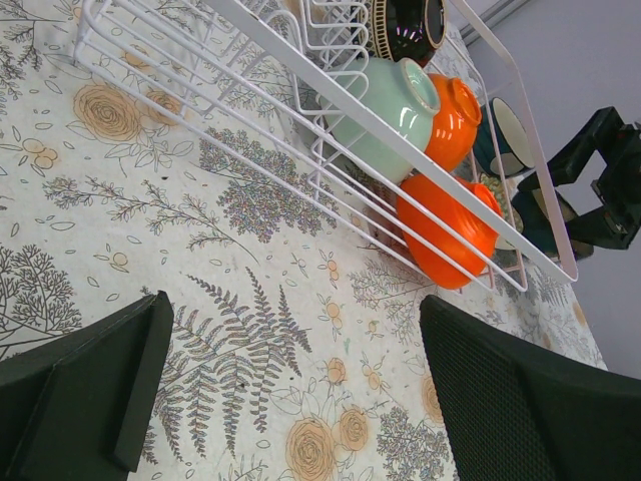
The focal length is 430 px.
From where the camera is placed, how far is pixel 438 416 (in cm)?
36.0

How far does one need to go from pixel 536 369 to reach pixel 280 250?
236 millimetres

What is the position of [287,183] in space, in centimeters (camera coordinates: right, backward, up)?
(-2.6, -33.6, 4.4)

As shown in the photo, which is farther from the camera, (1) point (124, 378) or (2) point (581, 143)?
(2) point (581, 143)

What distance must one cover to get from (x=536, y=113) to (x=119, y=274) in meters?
0.83

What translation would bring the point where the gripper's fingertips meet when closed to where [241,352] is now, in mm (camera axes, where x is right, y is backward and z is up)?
(-37, -105, -46)

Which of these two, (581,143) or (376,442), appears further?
(581,143)

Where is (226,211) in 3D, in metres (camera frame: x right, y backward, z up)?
(-0.063, -0.286, 0.019)

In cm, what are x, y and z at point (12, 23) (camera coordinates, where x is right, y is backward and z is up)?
(-17.2, -23.0, 12.1)

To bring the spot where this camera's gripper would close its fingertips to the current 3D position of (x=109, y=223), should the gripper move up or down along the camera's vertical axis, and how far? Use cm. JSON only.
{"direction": "up", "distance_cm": 2.9}

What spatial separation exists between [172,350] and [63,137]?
0.13 meters

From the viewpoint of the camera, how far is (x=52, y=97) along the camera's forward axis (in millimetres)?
230

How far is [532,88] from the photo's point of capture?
0.83 metres

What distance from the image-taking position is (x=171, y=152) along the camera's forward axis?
273mm

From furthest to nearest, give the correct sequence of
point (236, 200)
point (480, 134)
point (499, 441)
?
point (480, 134) > point (236, 200) > point (499, 441)

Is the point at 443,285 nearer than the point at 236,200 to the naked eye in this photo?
No

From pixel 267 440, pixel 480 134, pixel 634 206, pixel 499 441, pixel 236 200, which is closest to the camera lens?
pixel 499 441

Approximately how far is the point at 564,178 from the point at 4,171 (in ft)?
1.68

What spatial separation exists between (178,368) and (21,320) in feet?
0.25

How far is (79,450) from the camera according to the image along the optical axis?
8.5 centimetres

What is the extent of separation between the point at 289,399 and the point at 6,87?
0.770 feet

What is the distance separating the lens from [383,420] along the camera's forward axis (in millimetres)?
313

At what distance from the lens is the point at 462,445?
11.2 centimetres

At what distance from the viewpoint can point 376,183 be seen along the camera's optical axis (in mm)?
425

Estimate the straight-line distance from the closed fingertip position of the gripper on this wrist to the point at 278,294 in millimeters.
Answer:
144

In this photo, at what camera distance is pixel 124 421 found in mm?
107

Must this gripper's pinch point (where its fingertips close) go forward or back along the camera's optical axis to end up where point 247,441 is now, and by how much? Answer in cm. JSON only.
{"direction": "forward", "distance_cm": 8.5}
